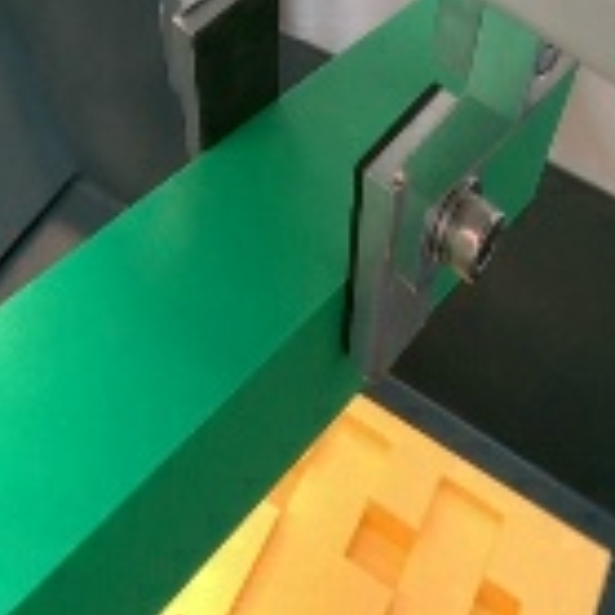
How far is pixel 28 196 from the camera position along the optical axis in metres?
0.569

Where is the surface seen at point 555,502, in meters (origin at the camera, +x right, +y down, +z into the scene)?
(0.167, 0.099, 0.467)

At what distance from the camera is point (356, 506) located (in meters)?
0.410

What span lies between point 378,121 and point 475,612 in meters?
0.307

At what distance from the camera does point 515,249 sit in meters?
0.419

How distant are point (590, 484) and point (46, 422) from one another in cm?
43.5

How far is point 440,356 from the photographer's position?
484 millimetres

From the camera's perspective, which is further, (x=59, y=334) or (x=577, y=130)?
(x=577, y=130)

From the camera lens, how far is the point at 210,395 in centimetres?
10.7

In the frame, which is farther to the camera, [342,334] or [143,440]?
[342,334]

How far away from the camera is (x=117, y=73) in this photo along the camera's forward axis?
524 mm

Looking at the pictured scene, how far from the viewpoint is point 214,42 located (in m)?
0.134

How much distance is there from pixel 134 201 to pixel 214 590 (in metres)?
0.295

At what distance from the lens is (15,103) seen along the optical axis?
57.1cm

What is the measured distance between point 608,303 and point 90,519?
370 mm

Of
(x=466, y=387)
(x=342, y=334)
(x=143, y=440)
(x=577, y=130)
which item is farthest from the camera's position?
(x=577, y=130)

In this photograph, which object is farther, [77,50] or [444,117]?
[77,50]

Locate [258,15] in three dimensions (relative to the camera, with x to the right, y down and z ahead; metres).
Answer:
(-0.010, -0.042, 0.139)

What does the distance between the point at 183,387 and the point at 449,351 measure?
39.0cm

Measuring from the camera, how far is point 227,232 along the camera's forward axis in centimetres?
12.8

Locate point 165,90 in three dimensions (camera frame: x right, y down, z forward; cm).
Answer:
(-10.3, -11.6, 50.7)

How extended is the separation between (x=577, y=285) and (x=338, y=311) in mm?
320

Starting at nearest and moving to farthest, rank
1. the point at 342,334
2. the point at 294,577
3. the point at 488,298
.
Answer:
the point at 342,334 < the point at 294,577 < the point at 488,298
